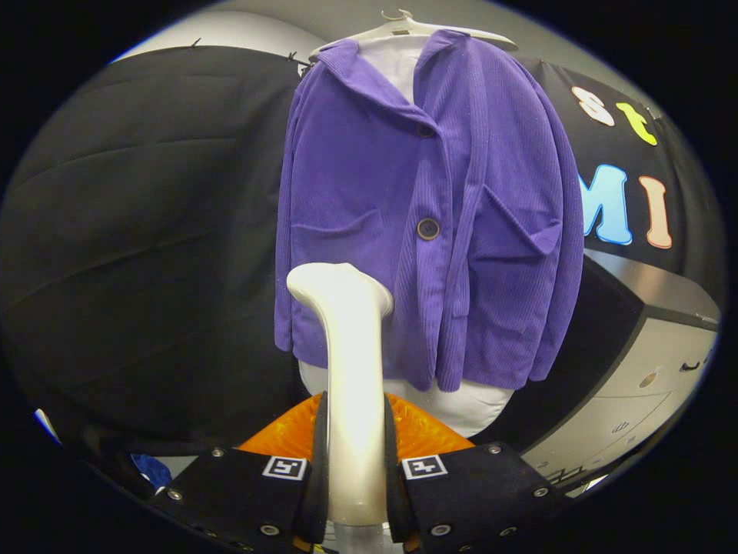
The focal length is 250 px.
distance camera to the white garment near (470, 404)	9.8 inches
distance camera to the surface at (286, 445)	2.9 inches
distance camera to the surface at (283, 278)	13.3 inches
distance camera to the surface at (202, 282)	26.8 inches
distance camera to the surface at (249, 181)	29.1 inches
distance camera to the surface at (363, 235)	10.4 inches
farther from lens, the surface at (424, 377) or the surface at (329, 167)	The surface at (329, 167)
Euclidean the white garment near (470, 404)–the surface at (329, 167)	14.2 inches
